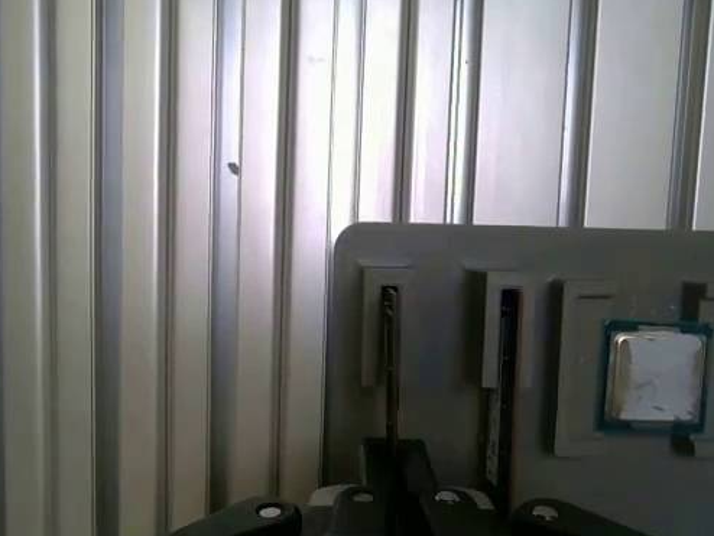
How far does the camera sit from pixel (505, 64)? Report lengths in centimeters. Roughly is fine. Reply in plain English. Looking through the camera, pixel (505, 64) is about 20 cm away.
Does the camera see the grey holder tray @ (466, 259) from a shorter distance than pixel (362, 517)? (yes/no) no
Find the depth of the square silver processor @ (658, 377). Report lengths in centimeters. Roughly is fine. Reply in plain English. Measured from the camera, the square silver processor @ (658, 377) is 18 cm away.
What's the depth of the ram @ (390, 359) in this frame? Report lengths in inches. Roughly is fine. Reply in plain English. The ram @ (390, 359) is at a depth of 7 in.
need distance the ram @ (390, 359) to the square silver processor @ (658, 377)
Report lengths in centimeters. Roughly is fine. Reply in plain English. The square silver processor @ (658, 377) lies at a distance from the ram @ (390, 359) of about 9 cm.
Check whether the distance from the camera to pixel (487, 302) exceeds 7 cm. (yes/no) yes
